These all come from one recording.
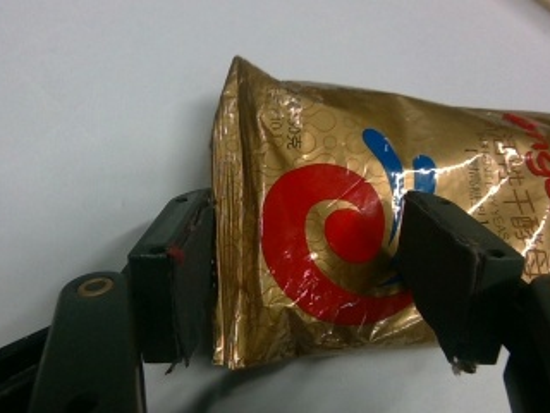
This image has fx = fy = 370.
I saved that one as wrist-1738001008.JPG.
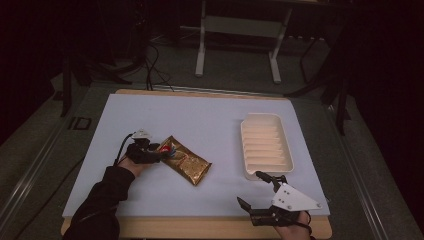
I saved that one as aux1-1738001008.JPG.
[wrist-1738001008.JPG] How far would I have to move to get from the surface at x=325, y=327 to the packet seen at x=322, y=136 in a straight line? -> 5.2 cm
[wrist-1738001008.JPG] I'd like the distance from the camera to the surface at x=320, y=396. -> 9.9 cm
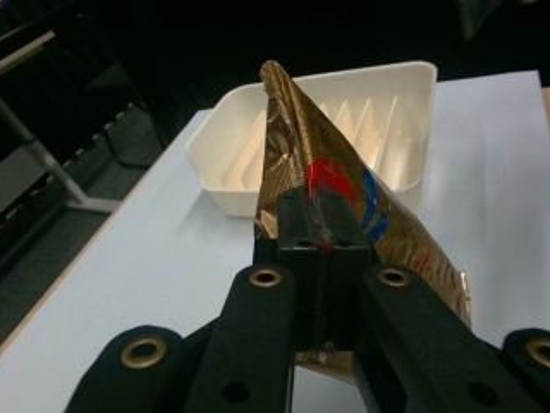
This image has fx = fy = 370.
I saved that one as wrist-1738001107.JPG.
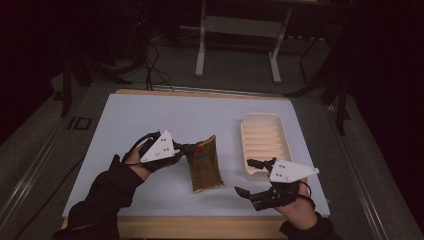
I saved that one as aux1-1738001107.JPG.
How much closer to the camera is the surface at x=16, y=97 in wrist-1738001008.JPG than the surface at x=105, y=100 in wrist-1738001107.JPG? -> 230.6 cm
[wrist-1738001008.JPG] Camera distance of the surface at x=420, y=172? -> 10.6 cm
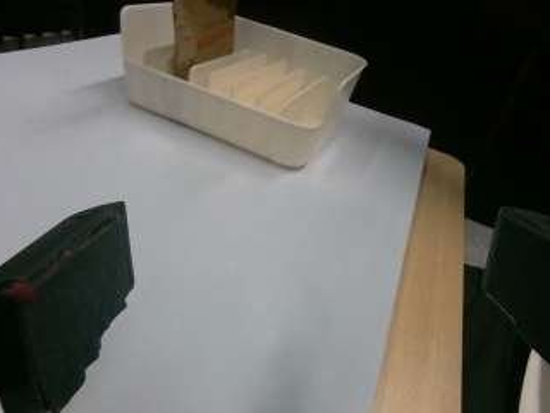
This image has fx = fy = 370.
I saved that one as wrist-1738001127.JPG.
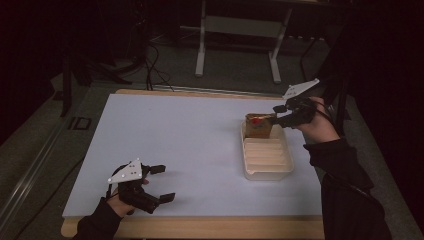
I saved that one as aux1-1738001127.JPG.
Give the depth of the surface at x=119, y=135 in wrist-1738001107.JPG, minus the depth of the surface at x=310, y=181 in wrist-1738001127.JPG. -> 198.6 cm
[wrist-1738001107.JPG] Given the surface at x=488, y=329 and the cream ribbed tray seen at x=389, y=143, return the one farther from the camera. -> the cream ribbed tray seen at x=389, y=143
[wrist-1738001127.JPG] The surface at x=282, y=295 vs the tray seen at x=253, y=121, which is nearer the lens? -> the surface at x=282, y=295
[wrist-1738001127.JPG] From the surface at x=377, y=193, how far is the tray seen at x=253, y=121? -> 13.9 cm
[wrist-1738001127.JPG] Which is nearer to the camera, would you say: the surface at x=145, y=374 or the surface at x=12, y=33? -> the surface at x=145, y=374
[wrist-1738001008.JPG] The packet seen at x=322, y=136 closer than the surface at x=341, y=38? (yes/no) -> yes
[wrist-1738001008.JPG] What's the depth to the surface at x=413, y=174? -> 10.7 cm
